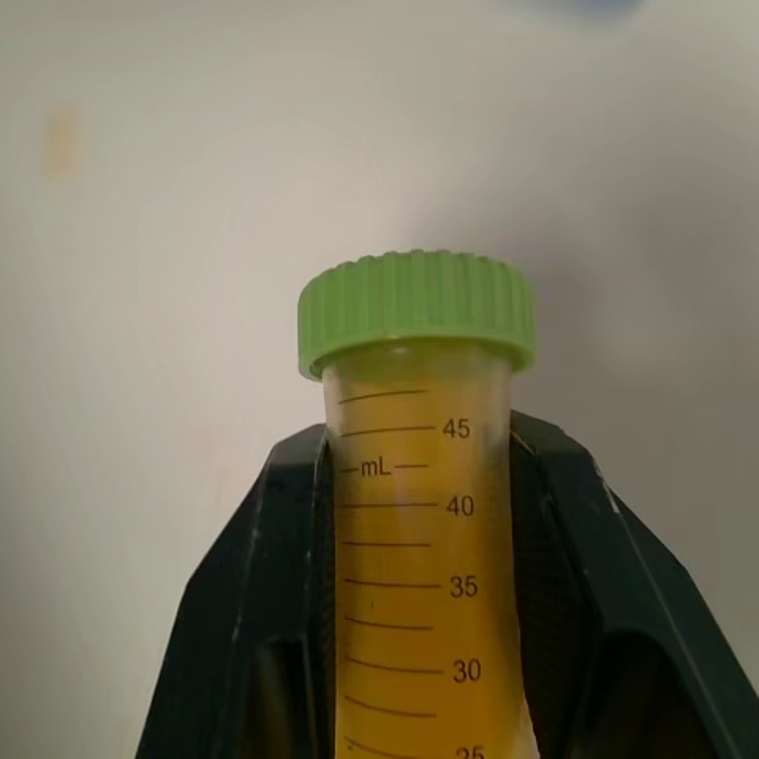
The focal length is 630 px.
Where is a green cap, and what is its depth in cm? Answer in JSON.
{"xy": [394, 296], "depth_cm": 8.0}
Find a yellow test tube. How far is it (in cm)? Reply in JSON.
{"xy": [415, 339], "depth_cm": 8.0}
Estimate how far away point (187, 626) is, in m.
0.062
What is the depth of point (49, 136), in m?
0.162
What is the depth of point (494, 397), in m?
0.084
